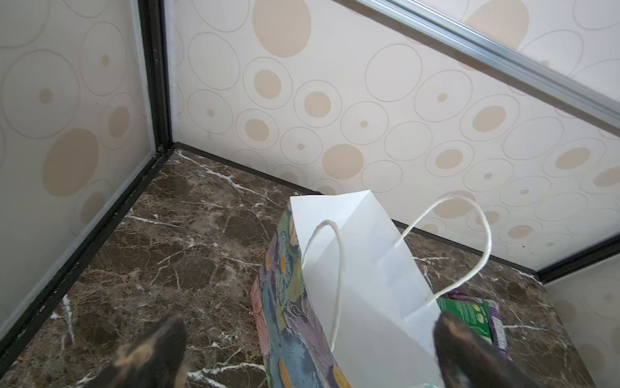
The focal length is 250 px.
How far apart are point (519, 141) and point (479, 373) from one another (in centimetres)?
63.5

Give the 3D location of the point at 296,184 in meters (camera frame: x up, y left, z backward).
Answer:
(0.024, 0.036, -0.682)

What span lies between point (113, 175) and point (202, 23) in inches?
12.94

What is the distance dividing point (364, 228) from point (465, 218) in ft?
1.777

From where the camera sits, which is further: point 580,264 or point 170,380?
point 580,264

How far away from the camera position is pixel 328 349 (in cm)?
19.5

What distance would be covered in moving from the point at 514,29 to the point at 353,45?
10.18 inches

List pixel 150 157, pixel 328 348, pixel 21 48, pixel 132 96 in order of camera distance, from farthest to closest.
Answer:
pixel 150 157, pixel 132 96, pixel 21 48, pixel 328 348

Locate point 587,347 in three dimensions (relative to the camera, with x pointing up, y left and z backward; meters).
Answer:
(-0.389, -0.755, -0.693)

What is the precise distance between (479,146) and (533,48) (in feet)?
0.632

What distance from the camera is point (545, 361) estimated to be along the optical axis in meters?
0.603

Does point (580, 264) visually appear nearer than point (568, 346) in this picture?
No

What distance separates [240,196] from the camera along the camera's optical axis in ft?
1.897

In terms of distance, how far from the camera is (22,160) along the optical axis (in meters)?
0.305

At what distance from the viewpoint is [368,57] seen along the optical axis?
455mm

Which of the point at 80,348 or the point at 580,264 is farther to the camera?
the point at 580,264

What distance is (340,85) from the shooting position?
498mm

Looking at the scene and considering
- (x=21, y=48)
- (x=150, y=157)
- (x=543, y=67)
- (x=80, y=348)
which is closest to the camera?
(x=21, y=48)

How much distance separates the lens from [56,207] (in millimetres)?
380

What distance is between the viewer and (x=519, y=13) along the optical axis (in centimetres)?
38.6

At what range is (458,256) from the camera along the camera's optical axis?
71.8cm

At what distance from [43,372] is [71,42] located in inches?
15.64

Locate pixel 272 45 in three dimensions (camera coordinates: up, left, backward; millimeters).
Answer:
(260, 70, -459)
